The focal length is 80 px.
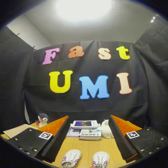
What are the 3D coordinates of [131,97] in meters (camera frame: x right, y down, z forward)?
(0.588, 0.193, 0.797)

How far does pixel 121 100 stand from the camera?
2.720 feet

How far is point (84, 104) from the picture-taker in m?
0.893

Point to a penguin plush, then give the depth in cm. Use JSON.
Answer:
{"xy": [43, 120], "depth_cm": 53.9}

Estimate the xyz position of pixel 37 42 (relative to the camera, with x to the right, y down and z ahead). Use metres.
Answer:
(-1.228, -1.235, 1.419)

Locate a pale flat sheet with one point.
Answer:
[18,130]

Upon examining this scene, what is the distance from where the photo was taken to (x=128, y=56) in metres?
0.949

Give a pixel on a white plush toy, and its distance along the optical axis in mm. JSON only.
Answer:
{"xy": [106, 128], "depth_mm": 460}

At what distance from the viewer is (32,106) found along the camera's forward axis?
3.046ft

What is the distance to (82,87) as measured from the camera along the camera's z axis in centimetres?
93.3

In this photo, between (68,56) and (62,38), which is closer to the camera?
(68,56)

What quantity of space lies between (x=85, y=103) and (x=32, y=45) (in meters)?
1.841

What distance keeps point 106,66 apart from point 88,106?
63.9 centimetres

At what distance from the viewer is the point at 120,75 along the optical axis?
2.933ft

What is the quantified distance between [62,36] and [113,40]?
1568mm

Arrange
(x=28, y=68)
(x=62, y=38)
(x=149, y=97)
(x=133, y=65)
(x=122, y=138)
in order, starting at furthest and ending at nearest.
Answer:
(x=62, y=38) > (x=28, y=68) > (x=133, y=65) > (x=149, y=97) > (x=122, y=138)

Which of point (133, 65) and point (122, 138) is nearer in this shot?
point (122, 138)

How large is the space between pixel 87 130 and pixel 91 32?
7.779ft

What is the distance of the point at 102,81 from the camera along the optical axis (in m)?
0.921

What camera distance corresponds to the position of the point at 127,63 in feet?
3.024
